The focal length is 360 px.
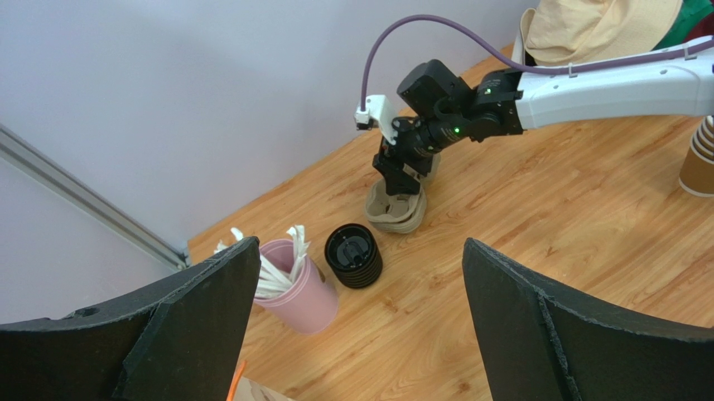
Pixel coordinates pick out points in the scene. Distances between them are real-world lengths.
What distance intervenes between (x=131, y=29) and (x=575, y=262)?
2.621 ft

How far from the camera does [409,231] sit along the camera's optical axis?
67.1 centimetres

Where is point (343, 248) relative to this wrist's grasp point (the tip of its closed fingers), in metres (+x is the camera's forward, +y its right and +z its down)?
(0.481, -0.032, 0.058)

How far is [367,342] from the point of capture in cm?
60.3

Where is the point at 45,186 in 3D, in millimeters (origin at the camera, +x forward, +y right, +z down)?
(610, -539, -30)

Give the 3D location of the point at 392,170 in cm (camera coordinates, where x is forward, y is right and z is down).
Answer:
(57.5, 4.8, -5.4)

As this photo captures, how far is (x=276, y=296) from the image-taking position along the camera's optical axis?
0.528 m

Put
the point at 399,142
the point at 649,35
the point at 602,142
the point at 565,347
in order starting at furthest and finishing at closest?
the point at 602,142 → the point at 649,35 → the point at 399,142 → the point at 565,347

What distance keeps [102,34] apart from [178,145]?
0.218 m

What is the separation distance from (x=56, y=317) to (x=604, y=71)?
29.32 inches

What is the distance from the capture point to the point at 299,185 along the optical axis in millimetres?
867

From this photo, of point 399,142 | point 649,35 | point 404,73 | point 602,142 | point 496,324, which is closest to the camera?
point 496,324

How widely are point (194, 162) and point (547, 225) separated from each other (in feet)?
2.270

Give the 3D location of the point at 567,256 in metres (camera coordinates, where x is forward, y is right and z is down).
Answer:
(0.594, 0.339, 0.087)

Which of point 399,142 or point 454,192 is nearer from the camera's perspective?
point 399,142

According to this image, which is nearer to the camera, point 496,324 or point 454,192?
point 496,324

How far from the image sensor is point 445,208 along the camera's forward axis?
71.4cm

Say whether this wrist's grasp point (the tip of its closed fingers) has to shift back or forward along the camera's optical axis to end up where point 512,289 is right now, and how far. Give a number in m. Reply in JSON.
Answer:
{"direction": "back", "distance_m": 0.050}

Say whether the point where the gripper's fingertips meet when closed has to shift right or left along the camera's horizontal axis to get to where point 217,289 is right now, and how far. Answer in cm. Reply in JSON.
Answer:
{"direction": "left", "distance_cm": 4.2}

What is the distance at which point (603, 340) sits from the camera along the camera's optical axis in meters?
0.062

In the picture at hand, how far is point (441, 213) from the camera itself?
0.710 metres

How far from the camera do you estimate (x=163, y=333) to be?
7.7 cm

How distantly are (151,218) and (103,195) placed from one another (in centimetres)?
10.5

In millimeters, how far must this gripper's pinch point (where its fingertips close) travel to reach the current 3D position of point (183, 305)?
76

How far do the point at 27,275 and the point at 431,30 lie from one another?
85.1 centimetres

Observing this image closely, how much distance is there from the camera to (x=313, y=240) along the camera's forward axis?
760 mm

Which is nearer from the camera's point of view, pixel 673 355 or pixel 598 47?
pixel 673 355
